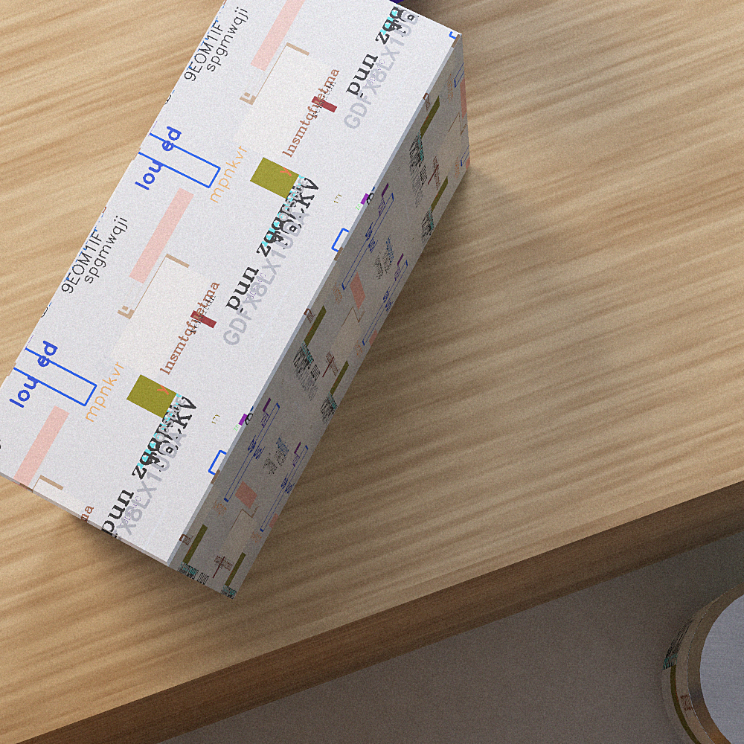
- What's the camera-distance offset of pixel (544, 306) beyond the box located at (239, 277)?
a. 3.8 in
b. 2.4 in
c. 5.9 in
- a
- If I'm looking through this camera, how far away is pixel (684, 719)?
a. 14.9 in
b. 8.8 in
c. 25.1 in
- c
- Work out how far pixel (652, 131) is from the camera's viewpoint.
a. 10.5 in
b. 20.8 in
- b
- In the actual world, the box located at (239, 277) is how far from pixel (684, 719)?
a. 54.0 in
b. 25.6 in
c. 12.1 in
- c
